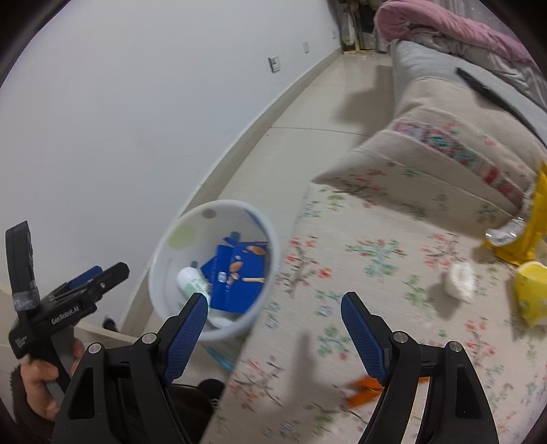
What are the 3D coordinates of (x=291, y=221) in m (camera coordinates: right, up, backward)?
(0.048, 0.057, -0.618)

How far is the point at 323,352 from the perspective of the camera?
154 mm

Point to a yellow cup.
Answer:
[533, 290]

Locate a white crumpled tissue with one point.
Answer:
(462, 280)

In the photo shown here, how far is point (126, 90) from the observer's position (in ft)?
1.107

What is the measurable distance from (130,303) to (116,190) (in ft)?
1.113

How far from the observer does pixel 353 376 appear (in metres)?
0.137

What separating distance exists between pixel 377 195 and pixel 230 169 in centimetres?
66.9

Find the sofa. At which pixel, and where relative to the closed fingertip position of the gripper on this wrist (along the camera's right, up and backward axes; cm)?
(393, 239), offset (11.5, 3.7, -5.4)

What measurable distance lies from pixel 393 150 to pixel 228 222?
0.245 meters

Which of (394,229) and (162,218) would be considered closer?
(394,229)

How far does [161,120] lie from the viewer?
470mm

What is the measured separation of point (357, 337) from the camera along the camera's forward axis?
0.285 feet

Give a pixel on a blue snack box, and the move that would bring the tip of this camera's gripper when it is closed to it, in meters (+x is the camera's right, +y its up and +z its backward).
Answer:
(236, 277), offset (-0.051, -0.011, -0.138)

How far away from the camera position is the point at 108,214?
42.2 cm

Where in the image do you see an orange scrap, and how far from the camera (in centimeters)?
[362,393], 12.6 centimeters

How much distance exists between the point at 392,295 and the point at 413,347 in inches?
4.34

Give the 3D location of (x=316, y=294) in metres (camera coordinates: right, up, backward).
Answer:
(0.036, -0.047, -0.178)

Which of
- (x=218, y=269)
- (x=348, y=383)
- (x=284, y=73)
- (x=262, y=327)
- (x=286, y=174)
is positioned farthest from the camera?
(x=284, y=73)

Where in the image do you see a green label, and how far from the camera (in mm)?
[191,282], 282 mm

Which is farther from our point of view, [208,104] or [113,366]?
[208,104]

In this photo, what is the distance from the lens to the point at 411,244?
6.90 inches

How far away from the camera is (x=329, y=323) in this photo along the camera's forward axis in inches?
6.45
